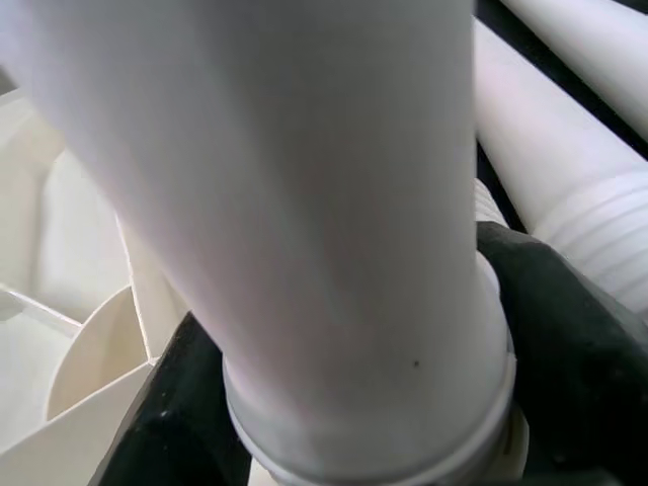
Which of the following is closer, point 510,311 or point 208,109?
point 208,109

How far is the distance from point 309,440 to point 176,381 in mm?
21

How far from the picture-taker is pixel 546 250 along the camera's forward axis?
69mm

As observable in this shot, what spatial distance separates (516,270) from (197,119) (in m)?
0.054

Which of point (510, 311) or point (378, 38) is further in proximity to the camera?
point (510, 311)

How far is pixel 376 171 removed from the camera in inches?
1.98

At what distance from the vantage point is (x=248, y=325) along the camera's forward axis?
60mm

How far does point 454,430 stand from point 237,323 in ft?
0.112

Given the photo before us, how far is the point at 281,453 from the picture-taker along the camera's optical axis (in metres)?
0.060

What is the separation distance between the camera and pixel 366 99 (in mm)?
46

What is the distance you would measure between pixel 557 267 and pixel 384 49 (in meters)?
0.045

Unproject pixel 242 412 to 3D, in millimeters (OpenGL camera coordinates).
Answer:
(-12, -26, -62)

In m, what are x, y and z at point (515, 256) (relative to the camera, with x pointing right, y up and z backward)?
(0.032, -0.003, -0.069)

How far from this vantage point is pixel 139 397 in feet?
0.206

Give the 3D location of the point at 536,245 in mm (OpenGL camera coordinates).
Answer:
(37, -1, -71)

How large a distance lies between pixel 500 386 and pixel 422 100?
42 millimetres

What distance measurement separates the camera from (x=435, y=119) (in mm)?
52

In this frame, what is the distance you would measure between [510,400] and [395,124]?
0.044 m

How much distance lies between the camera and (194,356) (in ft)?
0.210

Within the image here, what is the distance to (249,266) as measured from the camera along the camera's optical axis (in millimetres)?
54
